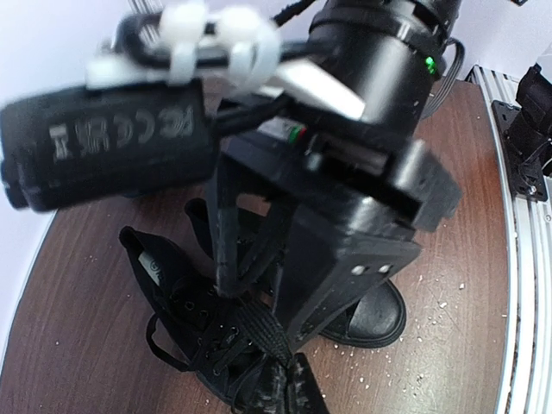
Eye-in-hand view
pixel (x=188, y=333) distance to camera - 260 mm
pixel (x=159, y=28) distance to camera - 43 mm
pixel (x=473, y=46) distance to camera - 426 mm
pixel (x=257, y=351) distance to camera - 241 mm
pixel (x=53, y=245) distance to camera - 383 mm
